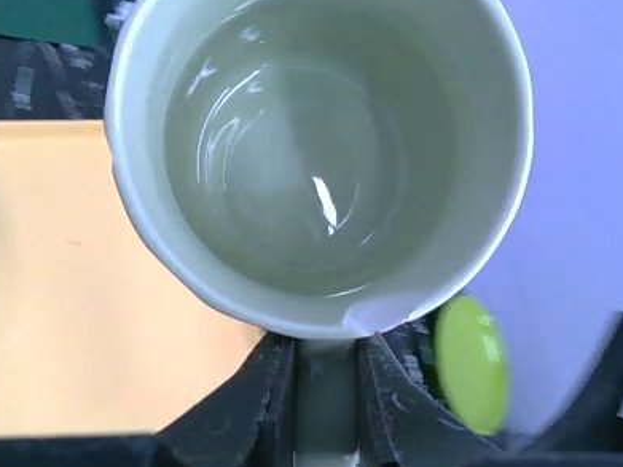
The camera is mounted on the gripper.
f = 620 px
**Can you tell me which is farther away, the spot at pixel (394, 228) or the spot at pixel (203, 445)?**
The spot at pixel (394, 228)

**distance from camera to the spot at pixel (601, 133)? A rough figure will do.**
27 inches

**Please report the distance between the lens and the spot at pixel (26, 354). A rough figure will do.**
13 inches

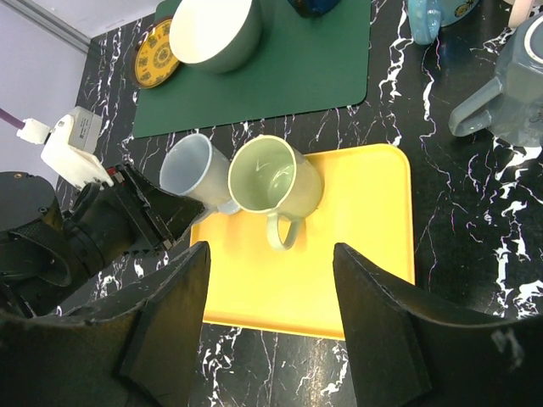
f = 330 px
**Can you tell me which is farther away, the spot at pixel (373, 282) or the spot at pixel (46, 155)?**
The spot at pixel (46, 155)

**distance from camera to the spot at pixel (41, 278)? A rough figure will do.**
10 inches

**Please report the distance between the lens and the spot at pixel (478, 164). A rough figure will do.**
14 inches

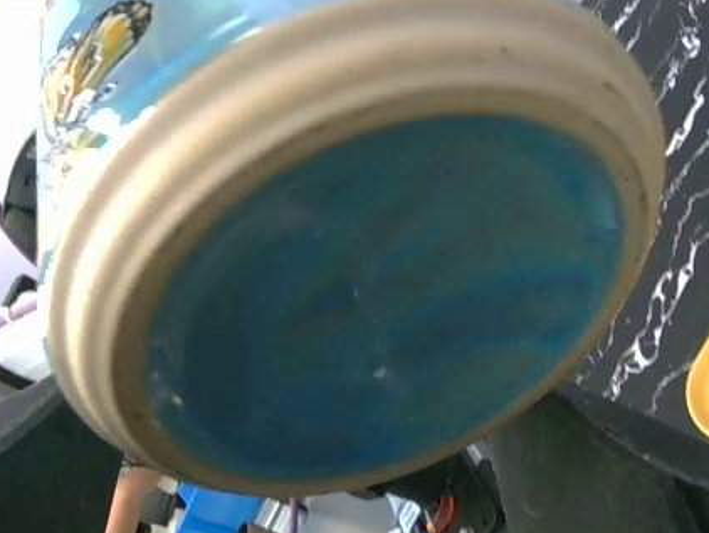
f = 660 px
**Can you tell me which is farther away, the spot at pixel (666, 276) or the spot at pixel (511, 333)?**
The spot at pixel (666, 276)

**distance from camera to the spot at pixel (570, 305)? A rough figure will do.**
4 inches

**Please report the distance between the lens and the spot at pixel (340, 389). A rough figure will do.**
3 inches

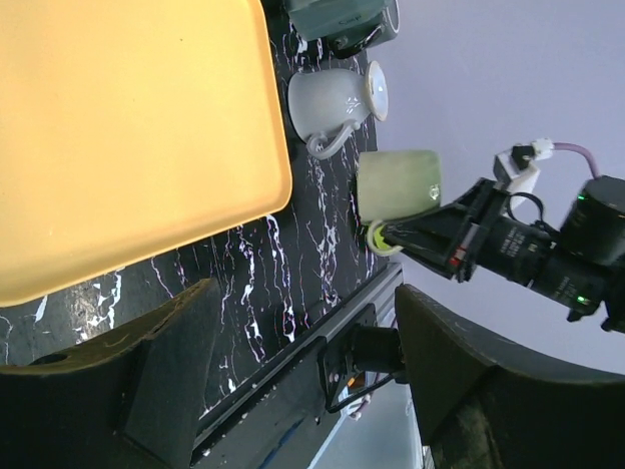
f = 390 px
**Can you tell me which is farther away, the spot at pixel (378, 75) or the spot at pixel (453, 193)?**
The spot at pixel (453, 193)

**distance from camera to the spot at pixel (225, 31)? A rough figure will do.**
14 inches

**Please report the distance between the lens and the spot at pixel (102, 288). A rough figure will do.**
9 inches

